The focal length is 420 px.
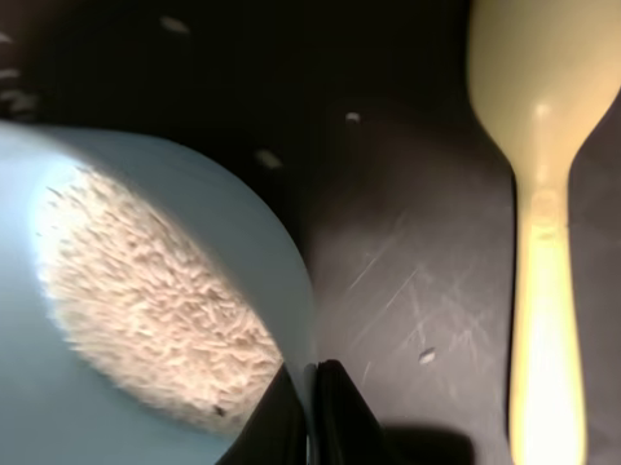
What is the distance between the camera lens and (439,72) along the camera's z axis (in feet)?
0.35

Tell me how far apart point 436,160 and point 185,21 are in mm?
79

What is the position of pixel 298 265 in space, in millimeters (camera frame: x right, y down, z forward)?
(-4, 10, 126)

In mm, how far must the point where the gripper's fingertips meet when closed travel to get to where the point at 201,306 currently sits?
39

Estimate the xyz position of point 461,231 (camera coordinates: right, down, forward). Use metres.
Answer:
(0.043, 0.000, 0.120)

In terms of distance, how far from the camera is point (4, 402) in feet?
0.39

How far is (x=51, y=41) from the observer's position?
12.3 cm

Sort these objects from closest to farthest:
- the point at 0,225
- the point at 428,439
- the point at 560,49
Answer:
the point at 560,49 → the point at 0,225 → the point at 428,439

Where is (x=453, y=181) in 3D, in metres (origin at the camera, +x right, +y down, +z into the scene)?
(0.039, -0.014, 0.116)

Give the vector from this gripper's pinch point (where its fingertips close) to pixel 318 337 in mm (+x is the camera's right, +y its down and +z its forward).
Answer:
(5, 1, 44)

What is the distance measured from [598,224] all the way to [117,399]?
0.15m

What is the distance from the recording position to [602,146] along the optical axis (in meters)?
0.11

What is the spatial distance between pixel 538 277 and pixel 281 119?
0.09 meters

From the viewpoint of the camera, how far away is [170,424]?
0.443ft

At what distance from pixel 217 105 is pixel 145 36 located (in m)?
0.03

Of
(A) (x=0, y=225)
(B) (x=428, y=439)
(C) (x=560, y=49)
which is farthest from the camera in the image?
(B) (x=428, y=439)

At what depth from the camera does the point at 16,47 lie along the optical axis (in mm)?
126

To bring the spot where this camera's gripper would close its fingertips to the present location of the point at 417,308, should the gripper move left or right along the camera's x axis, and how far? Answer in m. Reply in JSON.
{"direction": "right", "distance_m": 0.035}

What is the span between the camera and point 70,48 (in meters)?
0.12

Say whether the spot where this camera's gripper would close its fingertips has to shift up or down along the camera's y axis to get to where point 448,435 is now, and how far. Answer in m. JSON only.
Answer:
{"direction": "down", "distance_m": 0.036}

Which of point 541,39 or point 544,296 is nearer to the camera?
point 541,39

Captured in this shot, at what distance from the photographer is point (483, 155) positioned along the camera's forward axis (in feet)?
0.37

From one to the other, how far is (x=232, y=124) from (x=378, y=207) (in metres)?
0.05

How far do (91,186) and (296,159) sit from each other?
0.191 feet

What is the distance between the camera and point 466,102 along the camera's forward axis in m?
0.11

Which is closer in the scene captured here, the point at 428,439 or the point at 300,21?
the point at 300,21
